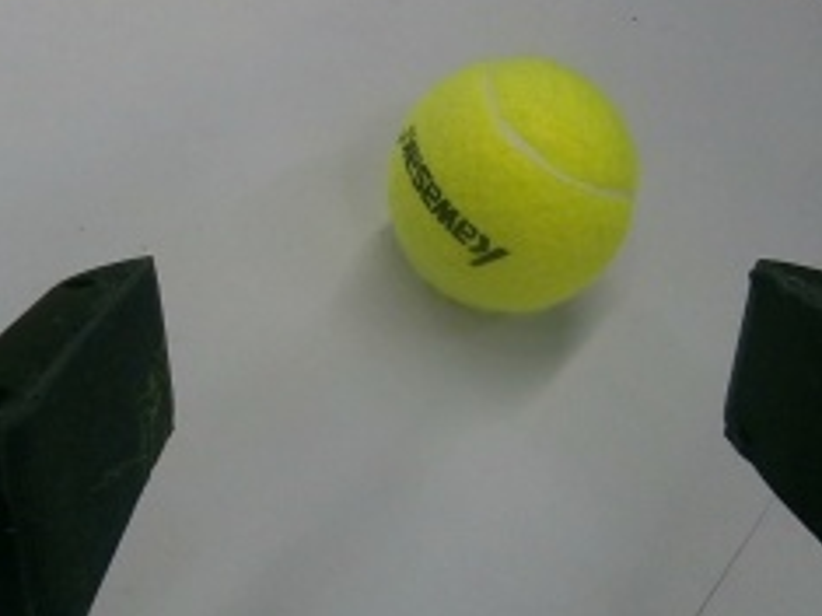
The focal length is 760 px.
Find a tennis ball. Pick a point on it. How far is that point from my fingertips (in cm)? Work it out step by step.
Where the fingertips would meet: pixel (435, 338), depth ≈ 10.8 cm
Tennis ball: pixel (512, 176), depth ≈ 17.7 cm
Forward = object depth − fingertip depth = 17.7 − 10.8 = 6.9 cm
Right of the fingertips ≈ 2.1 cm
Down from the fingertips ≈ -4.1 cm
Distance = √(forward² + right² + down²) = √(6.9² + 2.1² + (-4.1)²) = 8.3 cm
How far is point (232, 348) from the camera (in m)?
0.200
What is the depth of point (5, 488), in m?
0.072
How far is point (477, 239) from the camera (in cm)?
18.4
